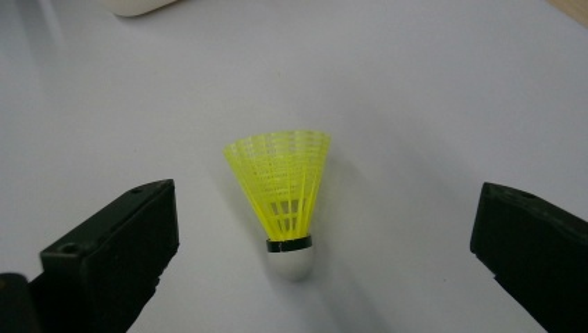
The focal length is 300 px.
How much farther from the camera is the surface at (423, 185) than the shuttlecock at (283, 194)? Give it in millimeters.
37 millimeters
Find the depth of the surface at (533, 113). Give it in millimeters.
220 millimeters
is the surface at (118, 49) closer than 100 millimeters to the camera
no
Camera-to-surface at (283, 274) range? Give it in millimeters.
166 millimeters
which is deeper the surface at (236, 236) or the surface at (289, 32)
the surface at (289, 32)
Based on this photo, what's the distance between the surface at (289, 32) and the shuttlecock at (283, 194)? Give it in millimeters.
168 millimeters
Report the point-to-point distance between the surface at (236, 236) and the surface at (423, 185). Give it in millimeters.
127 millimeters
